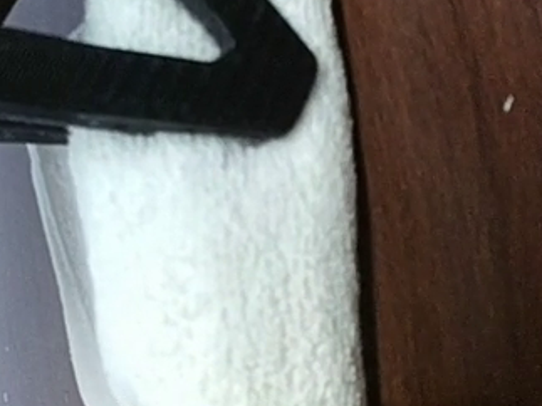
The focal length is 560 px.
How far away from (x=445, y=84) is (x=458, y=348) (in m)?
0.042

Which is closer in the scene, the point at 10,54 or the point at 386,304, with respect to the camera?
the point at 10,54

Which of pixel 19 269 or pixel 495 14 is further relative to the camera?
pixel 19 269

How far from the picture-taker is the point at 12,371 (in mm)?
344

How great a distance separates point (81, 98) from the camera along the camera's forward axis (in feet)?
0.230

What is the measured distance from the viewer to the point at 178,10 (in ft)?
0.271

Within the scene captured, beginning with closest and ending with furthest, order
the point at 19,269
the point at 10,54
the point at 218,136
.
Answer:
1. the point at 10,54
2. the point at 218,136
3. the point at 19,269

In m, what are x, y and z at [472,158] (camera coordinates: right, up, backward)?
(0.031, 0.006, -0.083)

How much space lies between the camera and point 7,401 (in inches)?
14.46

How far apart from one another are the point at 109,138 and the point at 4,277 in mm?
299

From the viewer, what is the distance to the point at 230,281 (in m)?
0.084

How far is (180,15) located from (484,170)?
52mm

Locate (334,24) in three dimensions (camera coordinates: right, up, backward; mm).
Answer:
(12, 34, -103)

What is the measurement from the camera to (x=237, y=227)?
8.5 centimetres

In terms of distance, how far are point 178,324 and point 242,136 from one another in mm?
30

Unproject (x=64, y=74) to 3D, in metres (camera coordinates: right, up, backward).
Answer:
(-0.027, 0.016, -0.069)

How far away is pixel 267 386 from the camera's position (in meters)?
0.084

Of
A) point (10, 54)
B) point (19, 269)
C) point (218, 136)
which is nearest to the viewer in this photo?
point (10, 54)

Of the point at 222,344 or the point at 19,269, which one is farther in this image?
the point at 19,269

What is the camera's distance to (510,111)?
0.253 feet

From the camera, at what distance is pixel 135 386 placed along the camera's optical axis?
86mm

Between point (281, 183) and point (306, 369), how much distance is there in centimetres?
2.9

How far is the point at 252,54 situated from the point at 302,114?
0.014 m
